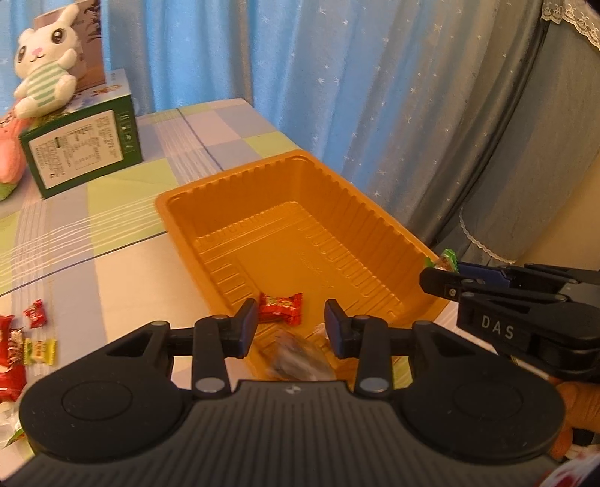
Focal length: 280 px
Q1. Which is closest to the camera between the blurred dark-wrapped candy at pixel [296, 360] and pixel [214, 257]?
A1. the blurred dark-wrapped candy at pixel [296, 360]

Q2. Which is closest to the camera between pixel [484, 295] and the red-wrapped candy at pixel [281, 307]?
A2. pixel [484, 295]

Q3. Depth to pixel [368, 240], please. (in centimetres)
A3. approx. 31.9cm

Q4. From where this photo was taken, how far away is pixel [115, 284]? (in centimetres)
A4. approx. 26.7cm

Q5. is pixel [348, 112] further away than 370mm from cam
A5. yes

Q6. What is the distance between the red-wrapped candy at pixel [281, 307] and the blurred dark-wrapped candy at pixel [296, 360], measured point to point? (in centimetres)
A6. approx. 9.1cm

